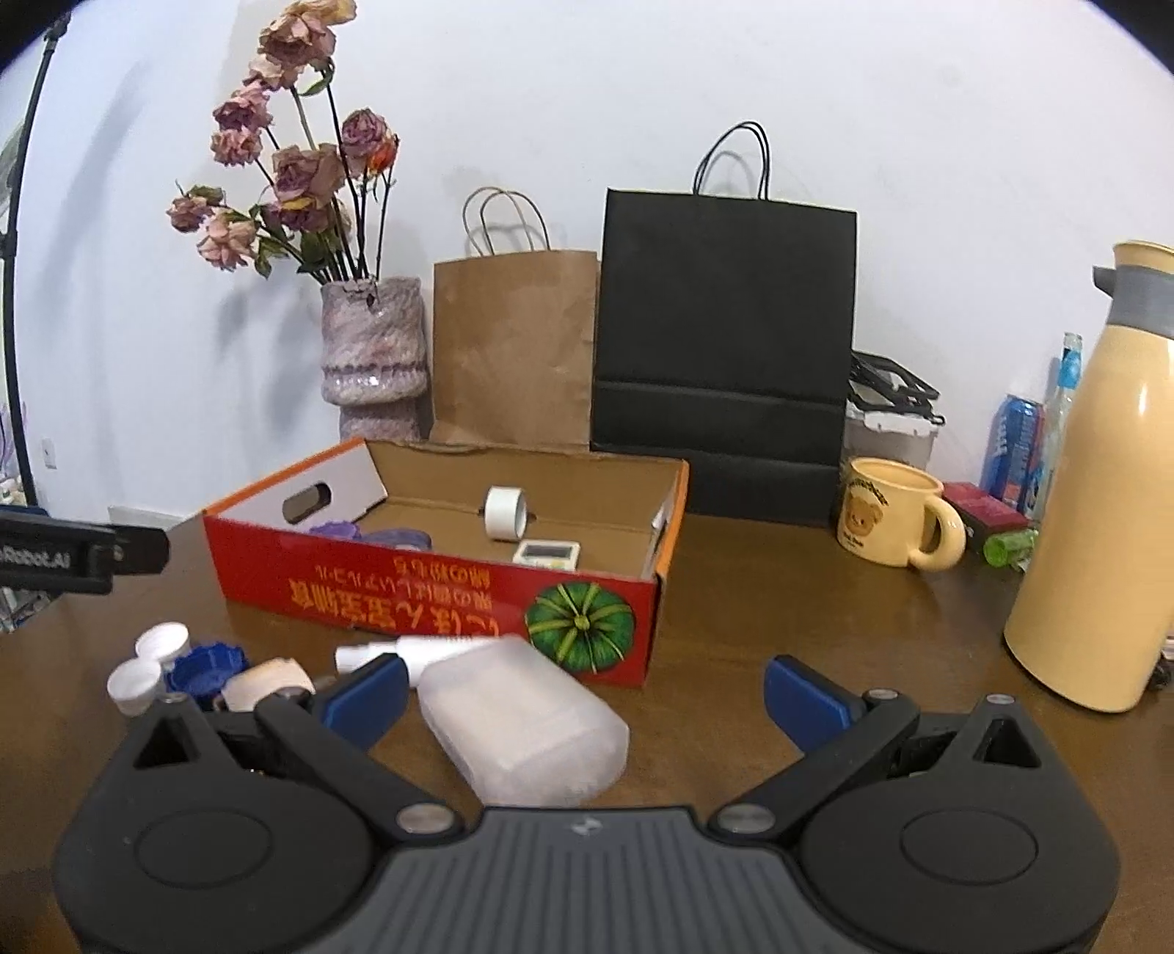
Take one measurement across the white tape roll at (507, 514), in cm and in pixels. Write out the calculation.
True size ≈ 4.5 cm
Edges: (506, 487), (506, 540)
Apparent size = 540 - 487 = 53 px
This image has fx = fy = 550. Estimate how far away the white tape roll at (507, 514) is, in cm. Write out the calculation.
Depth = focal length * true size / apparent size = 550 * 4.5 / 53 = 46.7 cm
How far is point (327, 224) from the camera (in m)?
0.468
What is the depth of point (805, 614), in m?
0.376
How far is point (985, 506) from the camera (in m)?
0.511
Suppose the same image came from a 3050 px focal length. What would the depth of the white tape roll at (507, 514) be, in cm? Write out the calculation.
Depth = focal length * true size / apparent size = 3050 * 4.5 / 53 = 259.0 cm
